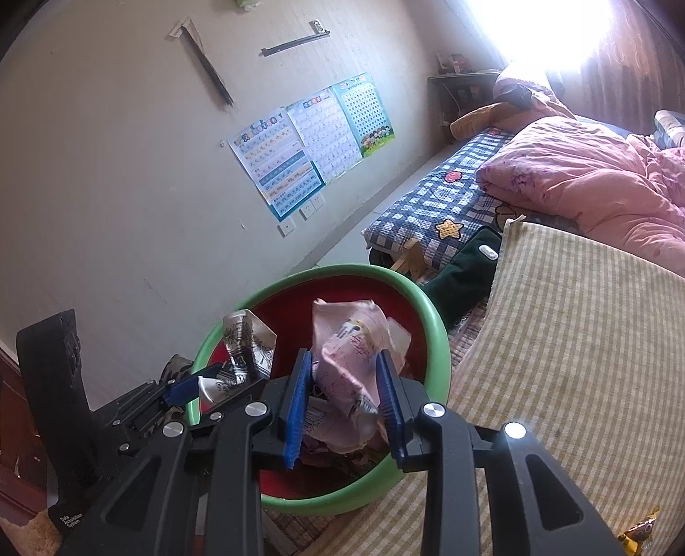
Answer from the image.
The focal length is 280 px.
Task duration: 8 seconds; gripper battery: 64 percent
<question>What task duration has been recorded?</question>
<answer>The recorded task duration is 8 seconds.</answer>
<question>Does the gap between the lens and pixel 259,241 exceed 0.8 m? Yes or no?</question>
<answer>Yes.</answer>
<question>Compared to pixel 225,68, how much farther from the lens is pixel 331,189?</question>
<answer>Along the depth axis, pixel 331,189 lies beyond pixel 225,68 by 0.68 m.</answer>
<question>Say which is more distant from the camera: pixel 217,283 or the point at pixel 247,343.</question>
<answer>Checking pixel 217,283 against the point at pixel 247,343, the farther from the camera turns out to be pixel 217,283.</answer>
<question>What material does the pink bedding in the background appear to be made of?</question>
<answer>The pink bedding appears to be made of soft fabric.</answer>
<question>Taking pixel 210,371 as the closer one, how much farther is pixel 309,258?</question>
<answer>The camera's distance to pixel 309,258 is greater than its distance to pixel 210,371 by 1.55 m.</answer>
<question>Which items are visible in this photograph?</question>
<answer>The photograph shows a black gripper, a green-rimmed bin holding crumpled wrappers, wall posters, a bed with pink bedding, and a checked cloth.</answer>
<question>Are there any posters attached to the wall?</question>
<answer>Yes, there are.</answer>
